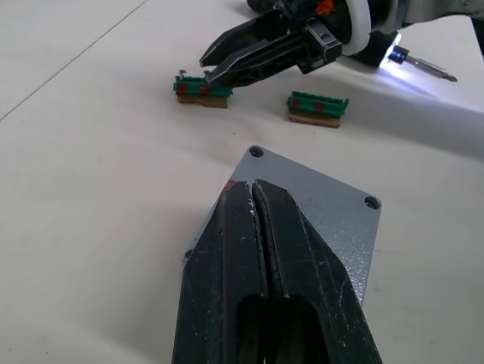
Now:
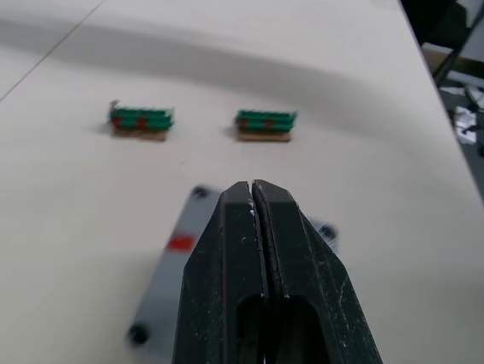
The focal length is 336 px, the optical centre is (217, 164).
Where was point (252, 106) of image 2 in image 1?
[306, 89]
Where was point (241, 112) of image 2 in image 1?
[294, 93]
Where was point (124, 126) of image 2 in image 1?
[189, 94]
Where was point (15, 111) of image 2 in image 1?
[94, 69]
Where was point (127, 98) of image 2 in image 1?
[191, 69]
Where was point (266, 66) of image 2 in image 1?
hidden
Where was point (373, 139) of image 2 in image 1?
[421, 136]
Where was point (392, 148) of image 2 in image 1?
[439, 147]
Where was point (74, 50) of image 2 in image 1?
[146, 20]
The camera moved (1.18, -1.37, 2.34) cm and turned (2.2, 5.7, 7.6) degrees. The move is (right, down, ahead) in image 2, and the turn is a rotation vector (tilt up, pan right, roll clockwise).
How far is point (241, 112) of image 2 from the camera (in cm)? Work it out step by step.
In image 1: (294, 93)
Lens distortion: small
Corrected for the turn = (294, 93) rotated by (-2.2, -5.7, -7.6) degrees = (250, 100)
Disparity in y = 100 - 112 = -12 px
Pixels from centre = 100 - 164 = -64 px
Depth = (focal length * move down - pixels from centre * move ahead) / disparity = (336 * (-1.37) - (-64) * 2.34) / (-12) = (-460.32 - (-149.76)) / (-12) = -310.56 / (-12) = 25.9 cm
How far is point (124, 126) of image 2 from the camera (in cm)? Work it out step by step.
In image 1: (189, 94)
Lens distortion: small
Corrected for the turn = (189, 94) rotated by (-2.2, -5.7, -7.6) degrees = (147, 113)
Disparity in x = 147 - 124 = 23 px
Pixels from centre = 147 - 217 = -70 px
Depth = (focal length * move right - pixels from centre * move ahead) / disparity = (336 * 1.18 - (-70) * 2.34) / 23 = (396.48 - (-163.8)) / 23 = 560.28 / 23 = 24.4 cm
